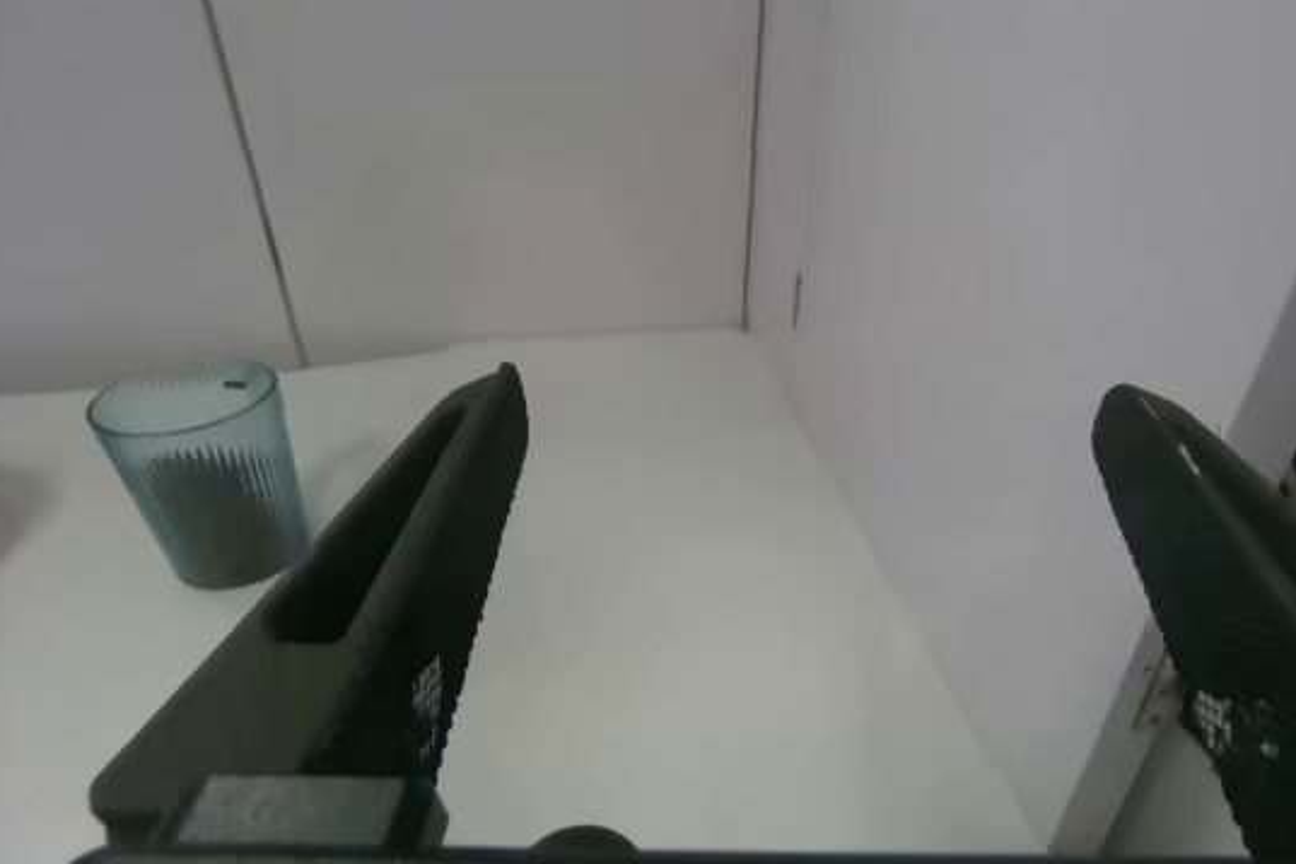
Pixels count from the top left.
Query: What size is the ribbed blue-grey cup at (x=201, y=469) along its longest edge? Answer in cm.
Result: approx. 12.7 cm
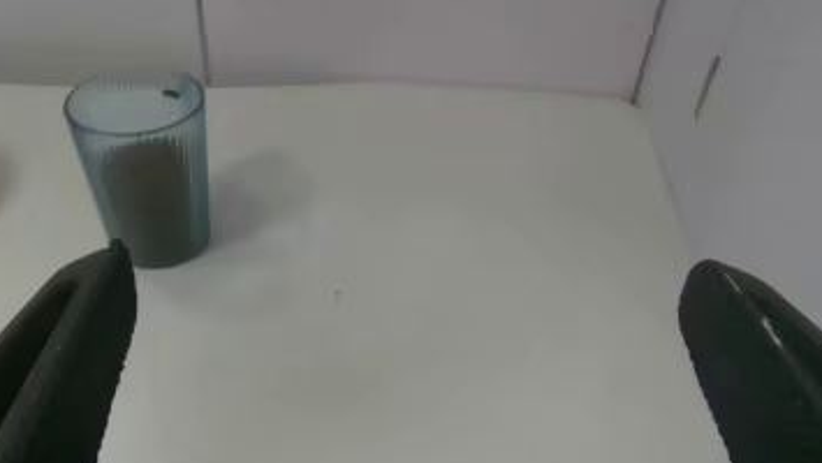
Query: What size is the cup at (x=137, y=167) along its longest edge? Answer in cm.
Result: approx. 12.5 cm
